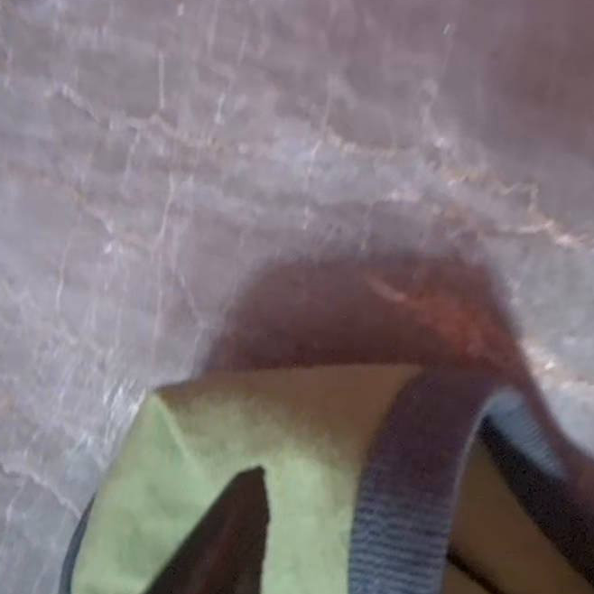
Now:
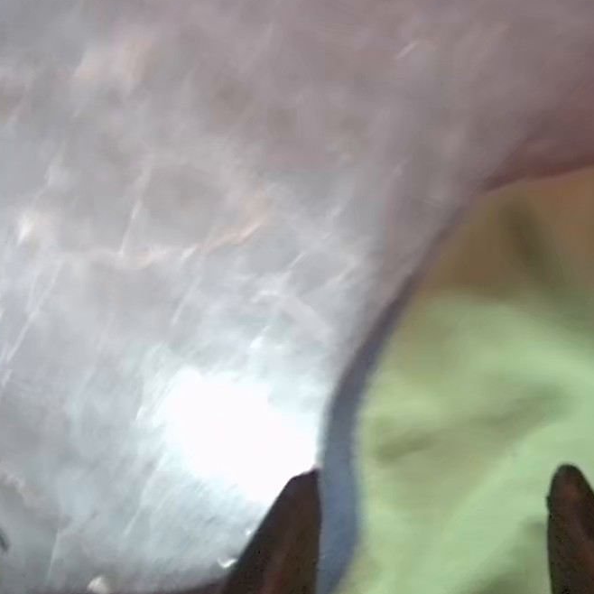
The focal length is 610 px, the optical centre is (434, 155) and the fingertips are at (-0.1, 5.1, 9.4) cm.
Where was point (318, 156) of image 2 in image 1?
[42, 346]
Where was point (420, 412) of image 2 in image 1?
[118, 579]
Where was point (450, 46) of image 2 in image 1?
[145, 243]
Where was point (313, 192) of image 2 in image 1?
[42, 378]
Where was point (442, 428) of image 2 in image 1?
out of view
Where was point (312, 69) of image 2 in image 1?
[30, 272]
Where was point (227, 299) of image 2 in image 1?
out of view
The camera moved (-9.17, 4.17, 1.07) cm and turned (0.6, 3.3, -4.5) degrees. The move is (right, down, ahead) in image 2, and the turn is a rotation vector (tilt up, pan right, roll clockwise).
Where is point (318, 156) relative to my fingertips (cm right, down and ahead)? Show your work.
Match in image 1: (42, 346)
Lens distortion: small
Corrected for the turn = (42, 346) rotated by (-0.6, -3.3, 4.5) degrees = (-26, 327)
Shift in x = -26 - 318 = -344 px
Pixels from centre = -26 - 434 = -460 px
Depth = (focal length * move right - pixels from centre * move ahead) / shift = (610 * (-9.17) - (-460) * 1.07) / (-344) = (-5593.7 - (-492.2)) / (-344) = -5101.5 / (-344) = 14.8 cm
Right of the camera = (x - centre x) * depth / focal length = (318 - 434) * 14.8 / 610 = -2.8 cm
Down from the camera = (y - centre y) * depth / focal length = (156 - 155) * 14.8 / 610 = 0.0 cm
From the fingertips = (right, down, depth) - fingertips = (-2.8, 0.0, 14.8) - (-0.1, 5.1, 9.4) = (-2.7, -5.1, 5.4) cm
Between the fingers? no
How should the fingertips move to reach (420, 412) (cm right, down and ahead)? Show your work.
Match in image 1: (118, 579)
Lens distortion: small
Corrected for the turn = (118, 579) rotated by (-0.6, -3.3, 4.5) degrees = (35, 575)
Shift in x = 35 - 420 = -385 px
Pixels from centre = 35 - 434 = -399 px
Depth = (focal length * move right - pixels from centre * move ahead) / shift = (610 * (-9.17) - (-399) * 1.07) / (-385) = (-5593.7 - (-426.93)) / (-385) = -5166.77 / (-385) = 13.4 cm
Right of the camera ~ -0.3 cm
Down from the camera ~ 5.3 cm
From the fingertips = (right, down, depth) - fingertips = (-0.3, 5.3, 13.4) - (-0.1, 5.1, 9.4) = (-0.2, 0.2, 4.0) cm
Between the fingers? no
